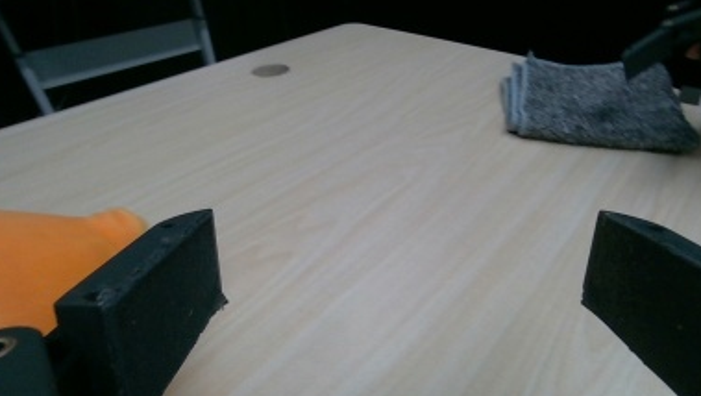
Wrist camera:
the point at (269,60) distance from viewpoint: 56.4 cm
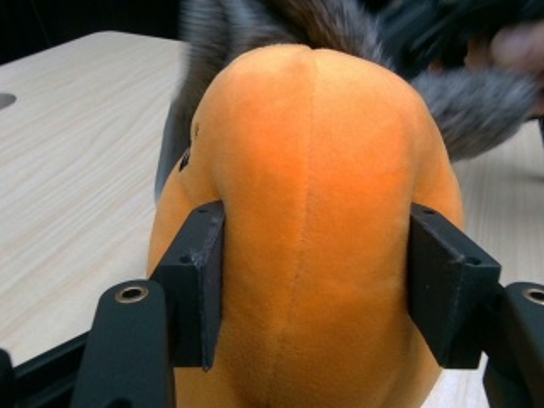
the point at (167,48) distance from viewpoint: 50.8 cm
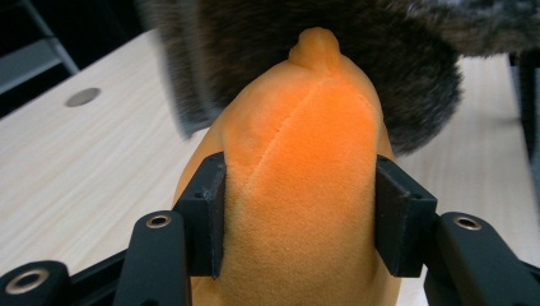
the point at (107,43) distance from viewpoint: 199.8 cm
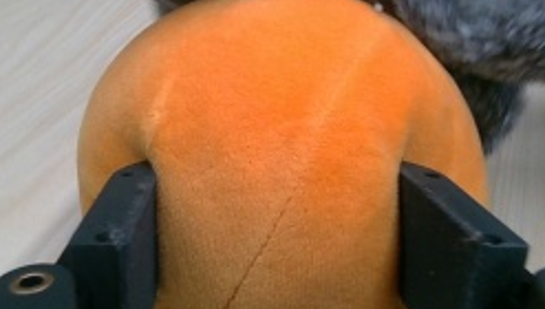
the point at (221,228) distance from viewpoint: 8.2 cm
